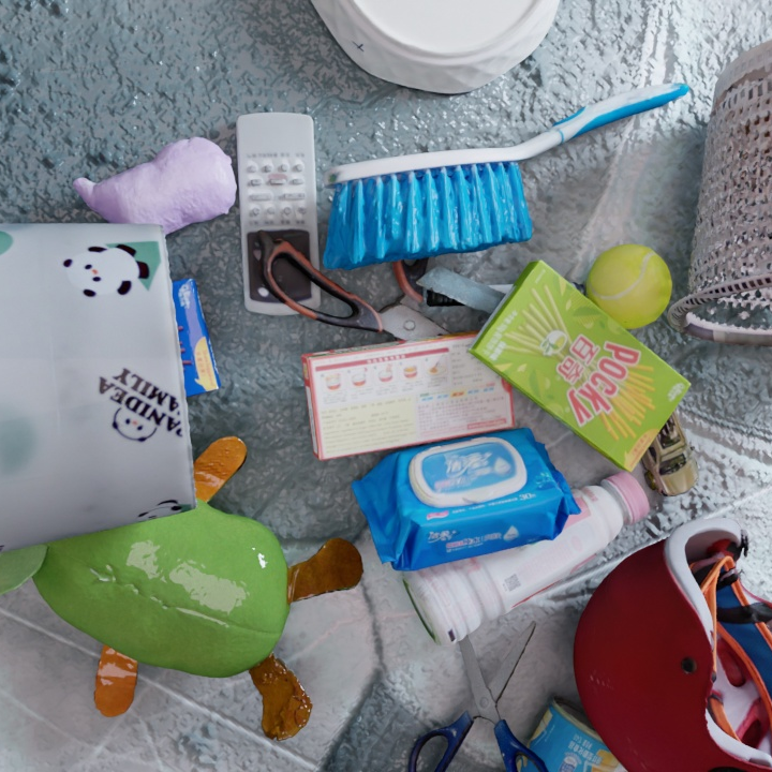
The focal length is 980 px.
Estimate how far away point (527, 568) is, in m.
0.730
